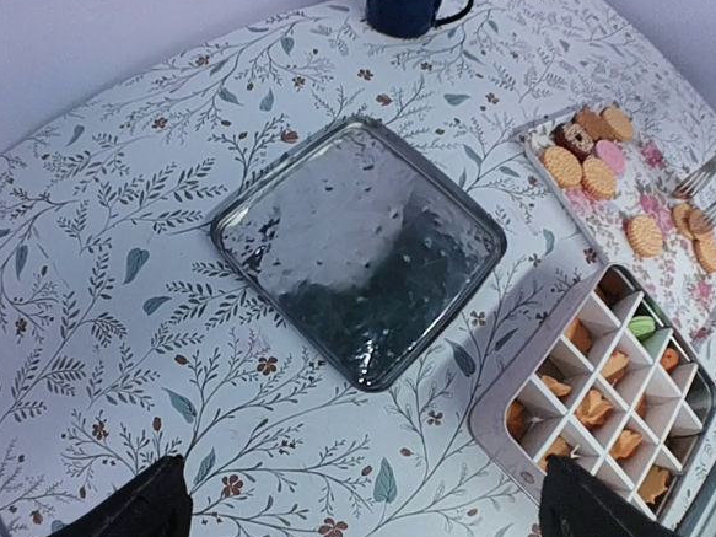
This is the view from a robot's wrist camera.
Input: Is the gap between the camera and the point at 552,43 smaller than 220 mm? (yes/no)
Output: no
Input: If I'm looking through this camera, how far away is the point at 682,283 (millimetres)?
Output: 369
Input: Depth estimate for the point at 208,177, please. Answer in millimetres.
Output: 337
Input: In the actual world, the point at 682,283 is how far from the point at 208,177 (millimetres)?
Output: 497
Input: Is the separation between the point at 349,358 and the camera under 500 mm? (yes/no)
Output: yes
